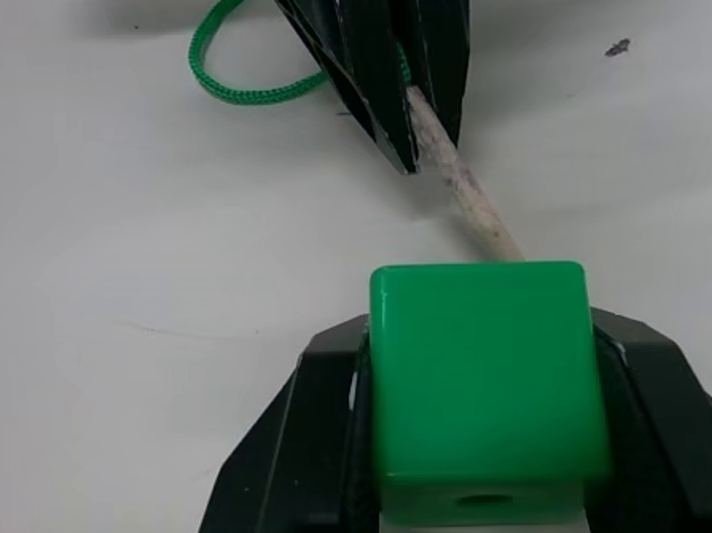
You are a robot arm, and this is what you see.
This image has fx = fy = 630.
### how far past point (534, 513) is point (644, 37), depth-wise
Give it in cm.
~6.4cm.

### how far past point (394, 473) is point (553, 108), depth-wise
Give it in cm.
~6.4cm.

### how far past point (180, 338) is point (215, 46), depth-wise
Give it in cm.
~4.1cm.

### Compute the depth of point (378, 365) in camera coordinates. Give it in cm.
~7.4cm.

